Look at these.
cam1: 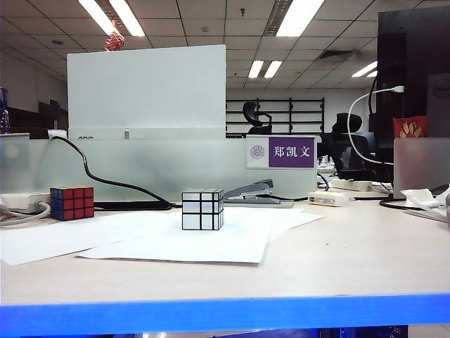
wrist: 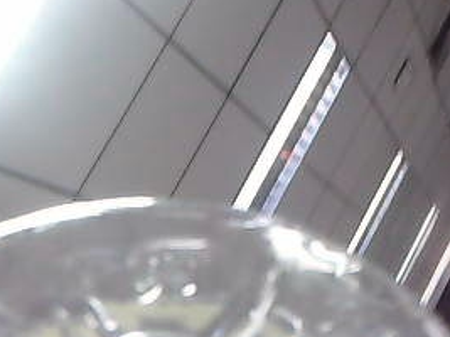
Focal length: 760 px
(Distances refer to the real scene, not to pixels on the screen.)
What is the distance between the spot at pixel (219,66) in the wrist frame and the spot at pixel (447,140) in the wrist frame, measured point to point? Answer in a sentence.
Measured point to point, the spot at pixel (219,66) in the wrist frame and the spot at pixel (447,140) in the wrist frame are 3.22 metres apart.
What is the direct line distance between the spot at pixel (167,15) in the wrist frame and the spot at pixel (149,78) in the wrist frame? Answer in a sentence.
Taking depth into account, the spot at pixel (167,15) in the wrist frame and the spot at pixel (149,78) in the wrist frame are 0.22 metres apart.
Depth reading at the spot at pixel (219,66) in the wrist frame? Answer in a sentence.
The camera's distance to the spot at pixel (219,66) in the wrist frame comes out to 2.74 metres.
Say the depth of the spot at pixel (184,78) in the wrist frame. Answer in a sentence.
The distance from the camera to the spot at pixel (184,78) in the wrist frame is 2.59 metres.
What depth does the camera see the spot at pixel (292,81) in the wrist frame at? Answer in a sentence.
The distance from the camera to the spot at pixel (292,81) in the wrist frame is 3.25 metres.
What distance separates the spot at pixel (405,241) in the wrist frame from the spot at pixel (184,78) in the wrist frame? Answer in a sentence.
The spot at pixel (184,78) in the wrist frame lies at a distance from the spot at pixel (405,241) in the wrist frame of about 3.64 metres.
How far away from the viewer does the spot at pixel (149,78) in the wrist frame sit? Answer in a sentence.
The camera is separated from the spot at pixel (149,78) in the wrist frame by 2.43 metres.
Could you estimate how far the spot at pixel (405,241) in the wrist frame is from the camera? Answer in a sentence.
From the lens, the spot at pixel (405,241) in the wrist frame is about 5.81 metres away.
